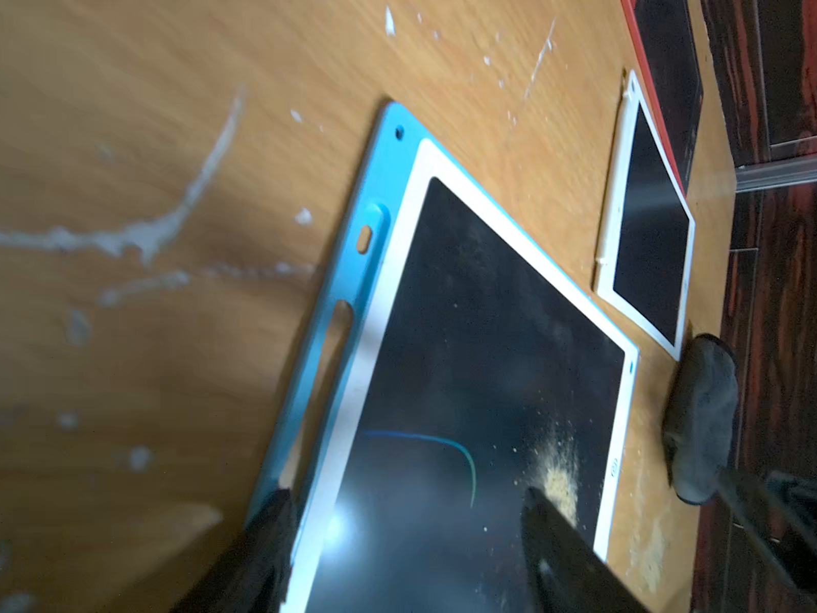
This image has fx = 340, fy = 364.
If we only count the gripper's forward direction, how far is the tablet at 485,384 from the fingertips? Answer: 6.4cm
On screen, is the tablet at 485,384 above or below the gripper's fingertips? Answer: Above
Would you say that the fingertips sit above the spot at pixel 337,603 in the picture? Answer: Yes
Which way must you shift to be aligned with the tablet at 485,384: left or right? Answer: Right
